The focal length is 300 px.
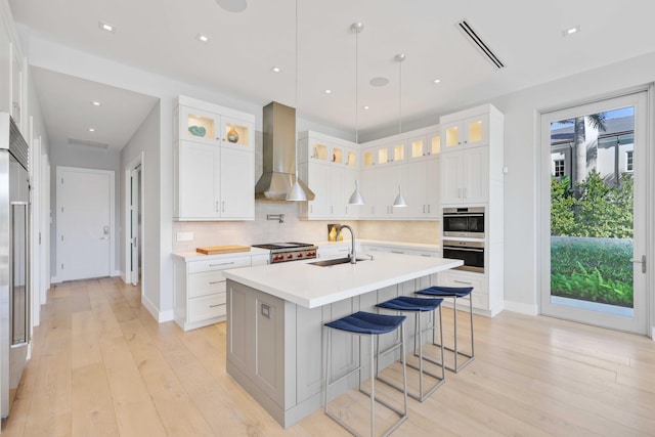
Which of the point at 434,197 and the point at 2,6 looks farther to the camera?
the point at 434,197

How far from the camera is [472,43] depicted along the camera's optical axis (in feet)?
9.89

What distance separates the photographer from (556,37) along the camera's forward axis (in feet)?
9.67

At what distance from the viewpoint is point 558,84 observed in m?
3.81

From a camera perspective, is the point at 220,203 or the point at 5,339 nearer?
the point at 5,339

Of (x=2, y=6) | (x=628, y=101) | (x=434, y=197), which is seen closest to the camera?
(x=2, y=6)

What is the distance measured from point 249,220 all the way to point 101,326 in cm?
214

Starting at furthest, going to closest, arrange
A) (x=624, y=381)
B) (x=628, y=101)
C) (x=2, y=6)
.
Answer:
(x=628, y=101)
(x=624, y=381)
(x=2, y=6)

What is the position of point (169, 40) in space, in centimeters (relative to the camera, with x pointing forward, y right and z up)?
(297, -154, 174)

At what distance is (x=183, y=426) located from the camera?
6.31ft

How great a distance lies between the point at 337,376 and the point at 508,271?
320 cm

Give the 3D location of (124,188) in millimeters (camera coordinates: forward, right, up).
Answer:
(6012, -4011, 586)

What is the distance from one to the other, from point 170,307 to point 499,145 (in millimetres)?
4862

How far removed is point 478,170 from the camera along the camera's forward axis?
404 cm

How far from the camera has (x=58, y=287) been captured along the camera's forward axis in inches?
222

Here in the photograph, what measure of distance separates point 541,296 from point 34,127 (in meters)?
6.64

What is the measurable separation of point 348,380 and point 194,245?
2.76m

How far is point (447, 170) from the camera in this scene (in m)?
4.35

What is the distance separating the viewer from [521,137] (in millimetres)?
4117

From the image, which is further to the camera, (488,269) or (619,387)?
(488,269)

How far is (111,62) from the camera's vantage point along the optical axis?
3377 mm

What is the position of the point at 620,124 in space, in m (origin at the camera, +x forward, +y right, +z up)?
(3.52, 3.39, 1.09)

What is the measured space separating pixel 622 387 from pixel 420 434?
1795 millimetres
